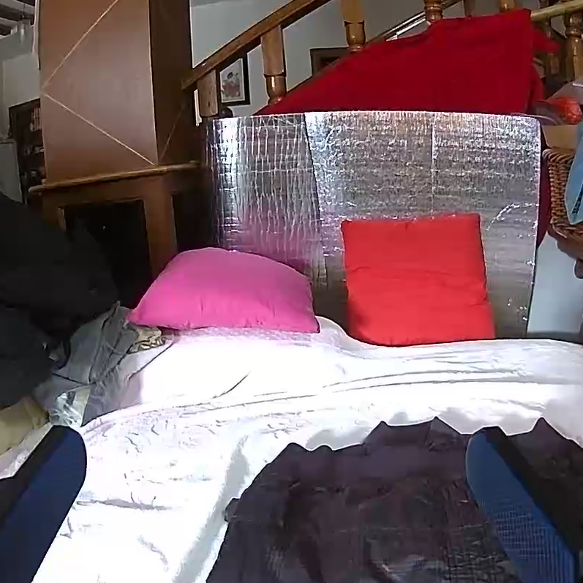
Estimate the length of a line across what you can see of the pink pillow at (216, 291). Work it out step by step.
True size ≈ 38.1 cm
Opposite edges: (145, 292), (310, 290)
Apparent size = √((310 − 145)² + (292 − 290)²) = 165 px
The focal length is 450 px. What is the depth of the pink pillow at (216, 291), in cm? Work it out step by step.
Distance from the camera = focal length × true size ÷ apparent size = 450 × 38.1 ÷ 165 = 103.9 cm
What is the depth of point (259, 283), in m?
0.998
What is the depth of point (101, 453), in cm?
70.2
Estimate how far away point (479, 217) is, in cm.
119.0
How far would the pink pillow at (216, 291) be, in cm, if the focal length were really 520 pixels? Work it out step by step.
Distance from the camera = focal length × true size ÷ apparent size = 520 × 38.1 ÷ 165 = 120.1 cm
